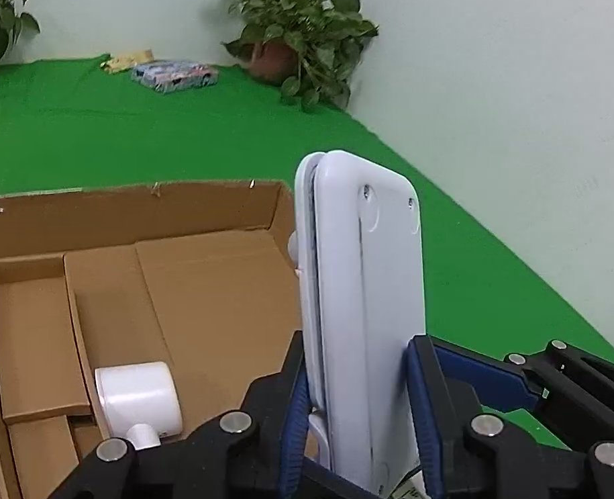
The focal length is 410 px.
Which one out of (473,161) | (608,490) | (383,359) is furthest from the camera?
(473,161)

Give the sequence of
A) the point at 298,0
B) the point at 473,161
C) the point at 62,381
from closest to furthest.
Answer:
the point at 62,381 < the point at 473,161 < the point at 298,0

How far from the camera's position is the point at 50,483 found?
0.201 m

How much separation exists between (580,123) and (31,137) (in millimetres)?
943

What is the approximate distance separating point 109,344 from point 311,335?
1.020 feet

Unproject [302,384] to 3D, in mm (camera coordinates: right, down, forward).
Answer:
(-2, 35, 102)

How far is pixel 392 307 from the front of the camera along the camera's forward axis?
11.8cm

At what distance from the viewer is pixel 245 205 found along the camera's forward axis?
0.501 m

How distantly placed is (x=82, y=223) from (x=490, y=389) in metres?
0.415

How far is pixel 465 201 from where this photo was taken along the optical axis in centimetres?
80.3

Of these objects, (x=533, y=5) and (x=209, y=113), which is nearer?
(x=533, y=5)

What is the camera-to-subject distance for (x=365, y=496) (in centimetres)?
8.0

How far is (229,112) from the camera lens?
0.855 meters

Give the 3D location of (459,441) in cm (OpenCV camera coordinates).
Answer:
(3.0, 4.1, 7.5)

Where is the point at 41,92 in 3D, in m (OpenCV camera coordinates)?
(-0.595, -0.329, 0.717)

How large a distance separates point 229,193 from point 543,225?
1.785 feet

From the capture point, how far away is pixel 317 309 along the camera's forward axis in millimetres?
102

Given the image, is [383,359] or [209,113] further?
[209,113]

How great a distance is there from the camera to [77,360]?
269 millimetres

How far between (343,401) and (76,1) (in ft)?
3.929

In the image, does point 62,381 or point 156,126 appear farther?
point 156,126

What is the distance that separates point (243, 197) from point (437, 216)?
1.322 ft

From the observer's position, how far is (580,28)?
0.517 metres
